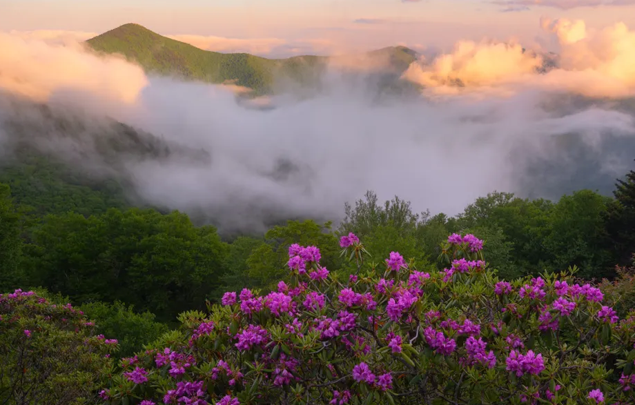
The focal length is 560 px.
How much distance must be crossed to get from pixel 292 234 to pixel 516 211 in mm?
26743

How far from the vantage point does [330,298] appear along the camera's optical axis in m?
6.81

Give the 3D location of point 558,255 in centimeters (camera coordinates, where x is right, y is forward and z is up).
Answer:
(1998, 4598, -444)

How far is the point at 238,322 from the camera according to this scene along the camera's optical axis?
5.99 meters

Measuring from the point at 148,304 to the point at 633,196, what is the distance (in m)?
39.7

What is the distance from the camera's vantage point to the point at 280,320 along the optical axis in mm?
5846

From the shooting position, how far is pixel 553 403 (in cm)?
501

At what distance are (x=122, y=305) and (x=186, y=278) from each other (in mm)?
11574

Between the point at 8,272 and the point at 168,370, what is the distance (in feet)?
134

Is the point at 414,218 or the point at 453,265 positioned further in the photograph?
the point at 414,218

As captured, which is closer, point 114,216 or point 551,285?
point 551,285

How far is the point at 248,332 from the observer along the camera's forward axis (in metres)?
5.56

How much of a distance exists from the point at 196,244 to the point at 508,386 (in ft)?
159

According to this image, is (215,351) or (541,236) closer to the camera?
(215,351)

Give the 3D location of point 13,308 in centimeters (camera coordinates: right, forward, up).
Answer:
(-785, 1451, -274)

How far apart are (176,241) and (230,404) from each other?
4683cm

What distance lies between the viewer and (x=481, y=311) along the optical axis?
22.1ft

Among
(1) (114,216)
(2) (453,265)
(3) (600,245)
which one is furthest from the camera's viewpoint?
(1) (114,216)

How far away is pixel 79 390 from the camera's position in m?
14.8

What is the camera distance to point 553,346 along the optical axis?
20.6 ft

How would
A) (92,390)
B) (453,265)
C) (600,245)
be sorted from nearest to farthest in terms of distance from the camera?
(453,265)
(92,390)
(600,245)

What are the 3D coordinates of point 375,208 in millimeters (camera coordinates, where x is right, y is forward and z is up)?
(5762, 55099, -584)

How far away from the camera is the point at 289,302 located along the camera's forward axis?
236 inches
